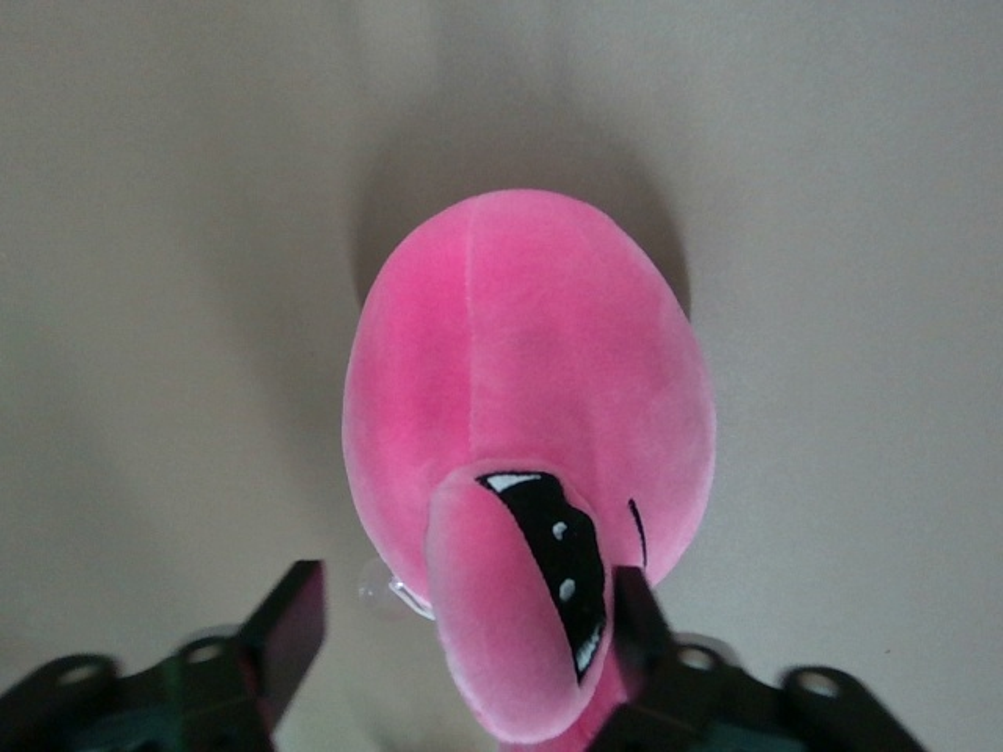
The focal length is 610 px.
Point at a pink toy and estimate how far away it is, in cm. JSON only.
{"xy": [530, 403], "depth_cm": 16.7}
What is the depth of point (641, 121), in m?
0.228
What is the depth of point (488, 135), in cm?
24.0
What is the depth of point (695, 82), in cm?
21.8
